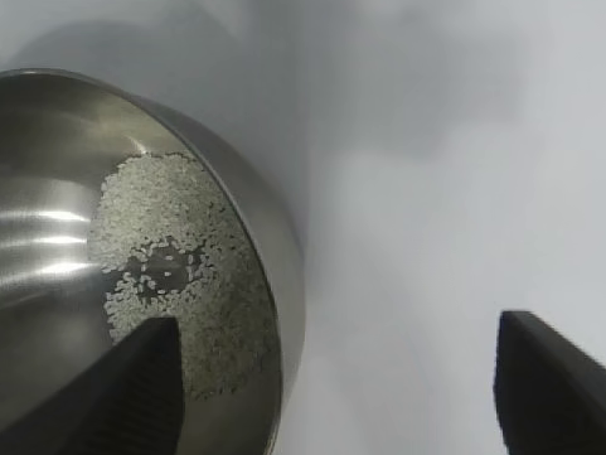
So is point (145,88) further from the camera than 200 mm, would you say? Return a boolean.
True

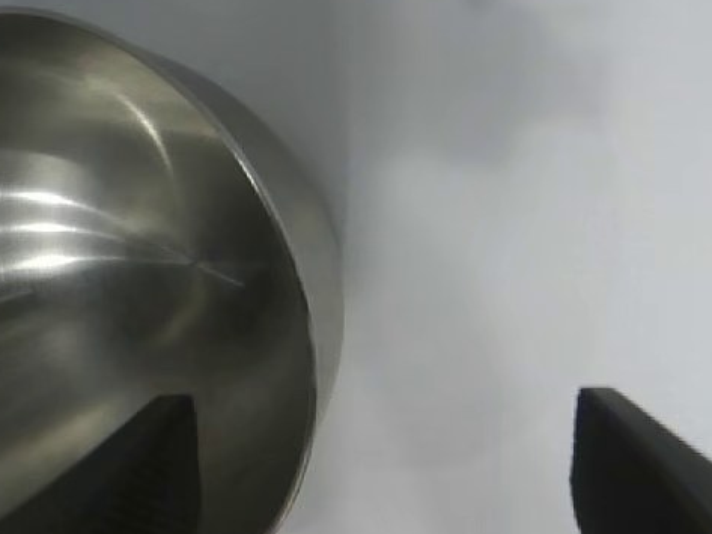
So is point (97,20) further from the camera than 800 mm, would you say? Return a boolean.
False

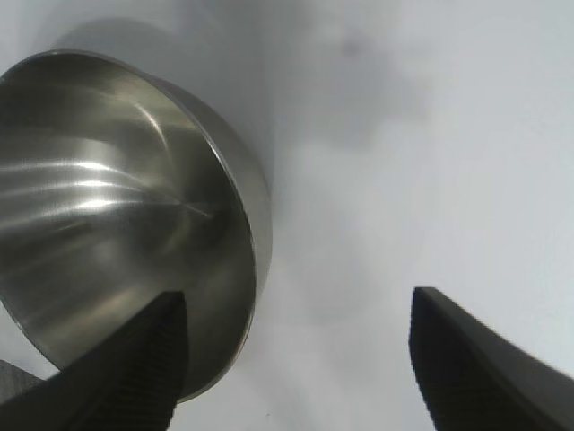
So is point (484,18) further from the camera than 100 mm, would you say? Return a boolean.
True

